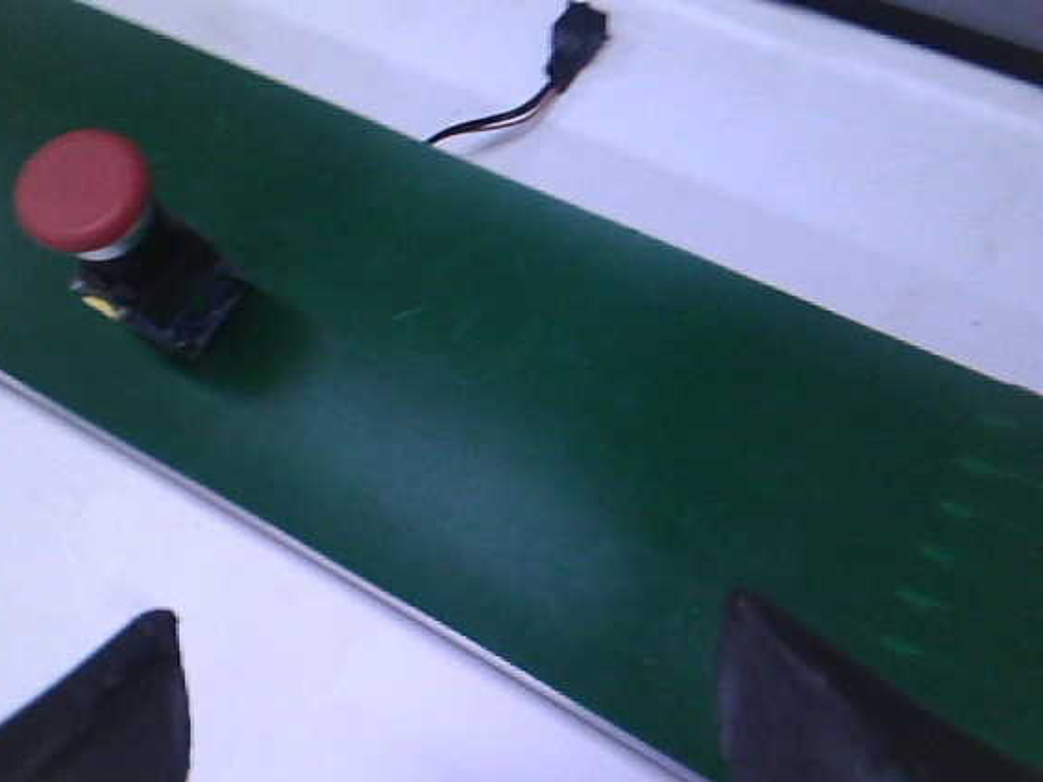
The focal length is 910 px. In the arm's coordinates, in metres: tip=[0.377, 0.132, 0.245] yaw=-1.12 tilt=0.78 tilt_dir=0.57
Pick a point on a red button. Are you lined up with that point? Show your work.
Red button: pixel (84, 189)
Going straight down, the gripper lands at: (545, 767)
Gap right in the image ~ -0.109 m
Gap up in the image ~ 0.140 m
Image right, in the arm's axes = (cos(yaw), sin(yaw)) = (cos(-1.12), sin(-1.12)) = (0.436, -0.900)
Image up, in the arm's axes = (-sin(yaw), cos(yaw)) = (0.900, 0.436)
Move = gap right * image right + gap up * image up = -0.109 * (0.436, -0.900) + 0.140 * (0.900, 0.436) = (0.078, 0.159) m
New position = tip + move = (0.377, 0.132) + (0.078, 0.159) = (0.455, 0.291) m
Distance to move = sqrt(0.078**2 + 0.159**2) = 0.177 m
Lined up (within 0.02 m)? 0.177 >= 0.02, so no
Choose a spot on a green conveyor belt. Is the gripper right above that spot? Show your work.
Green conveyor belt: pixel (559, 429)
Going straight down, the gripper lands at: (545, 767)
Gap right in the image ~ 0.014 m
Gap up in the image ~ 0.095 m
Image right, in the arm's axes = (cos(yaw), sin(yaw)) = (cos(-1.12), sin(-1.12)) = (0.436, -0.900)
Image up, in the arm's axes = (-sin(yaw), cos(yaw)) = (0.900, 0.436)
Move = gap right * image right + gap up * image up = 0.014 * (0.436, -0.900) + 0.095 * (0.900, 0.436) = (0.092, 0.029) m
New position = tip + move = (0.377, 0.132) + (0.092, 0.029) = (0.469, 0.161) m
Distance to move = sqrt(0.092**2 + 0.029**2) = 0.096 m
Lined up (within 0.02 m)? 0.096 >= 0.02, so no
